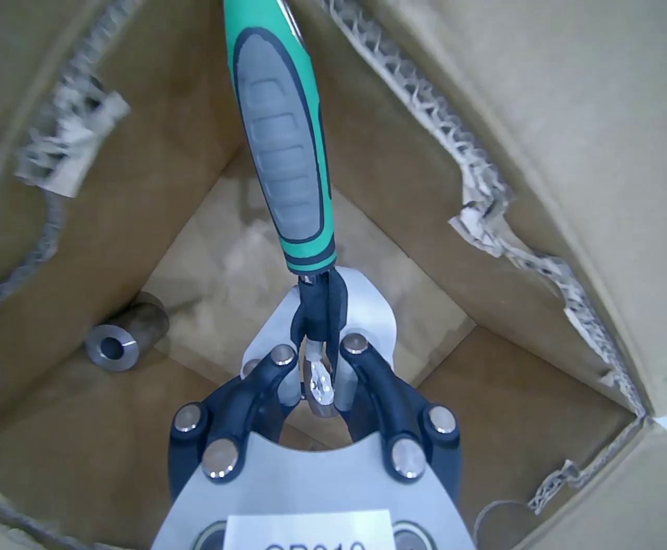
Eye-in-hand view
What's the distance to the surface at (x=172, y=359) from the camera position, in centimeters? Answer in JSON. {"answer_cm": 24.4}
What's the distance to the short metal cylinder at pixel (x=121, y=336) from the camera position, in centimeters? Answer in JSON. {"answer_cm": 18.2}
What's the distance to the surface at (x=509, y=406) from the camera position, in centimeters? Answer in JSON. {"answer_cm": 20.3}
